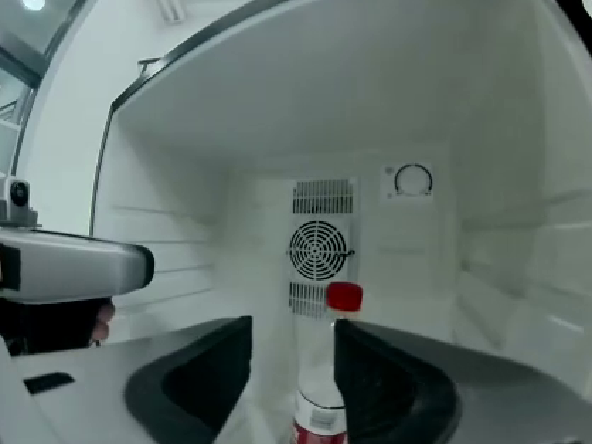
### I'm about to grab the round fan grille. How wide is it in centimetres?
Roughly 8.1 cm.

### Camera-to-bottle range in centimetres?
I'd estimate 26.2 cm.

### Camera-to-round fan grille range in centimetres?
The round fan grille sits about 28.0 cm away.

